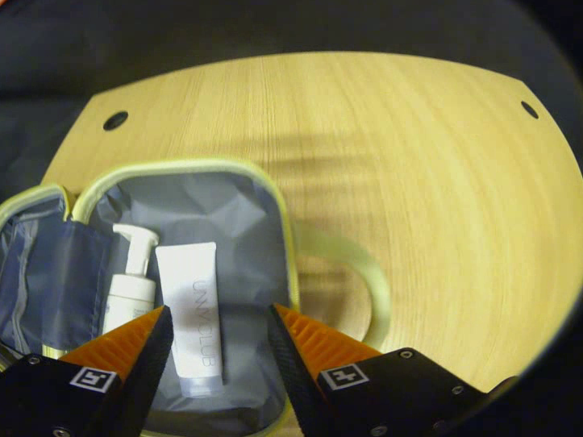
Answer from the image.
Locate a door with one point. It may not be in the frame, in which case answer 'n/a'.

n/a

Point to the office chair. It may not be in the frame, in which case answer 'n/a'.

n/a

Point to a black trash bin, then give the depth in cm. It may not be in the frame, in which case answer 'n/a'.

n/a

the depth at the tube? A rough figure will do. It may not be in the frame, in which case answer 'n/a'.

19 centimetres

